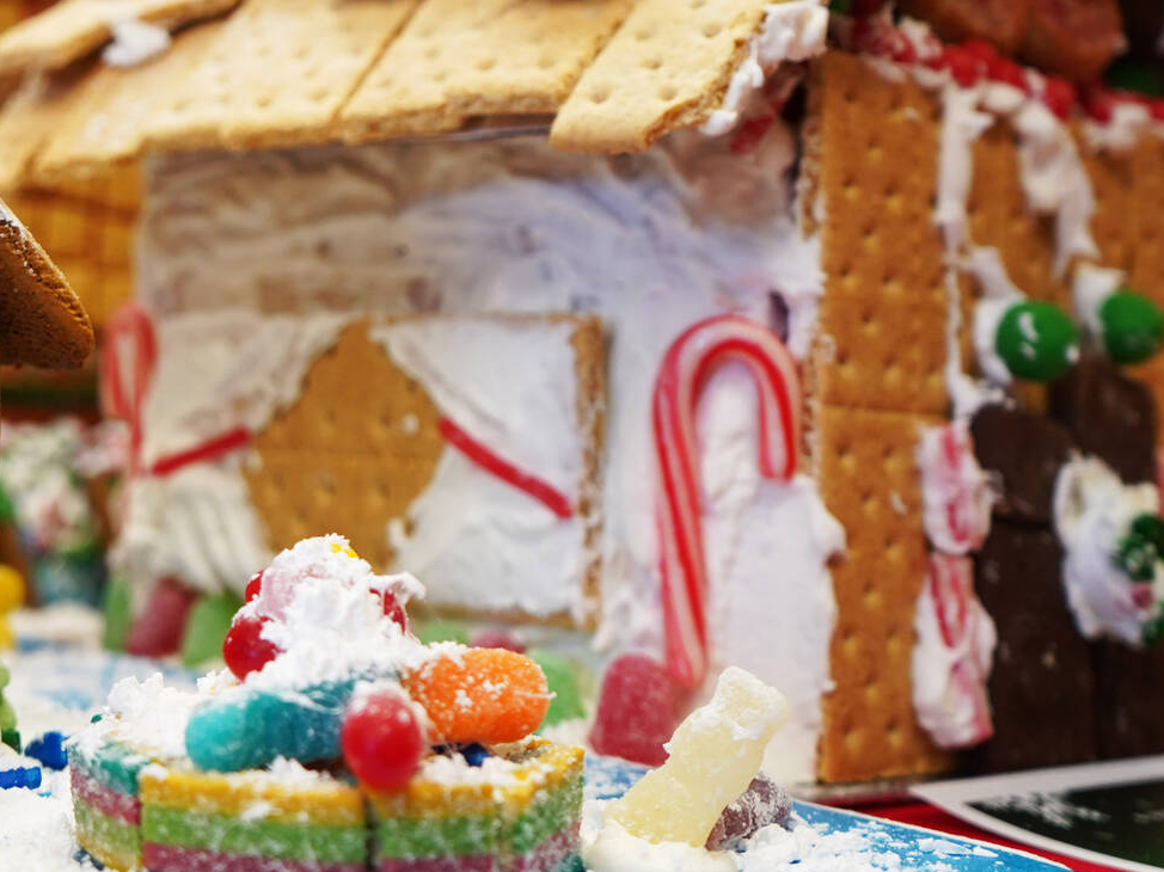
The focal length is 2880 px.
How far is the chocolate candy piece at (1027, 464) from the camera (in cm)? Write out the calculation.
Edges: (1021, 407), (1021, 521)
Physical size ≈ 2.2 cm
Size in pixels = 521 - 407 = 114 px
Distance from the camera = focal length · physical size / size in pixels = 2880 · 2.2 / 114 = 55.6 cm
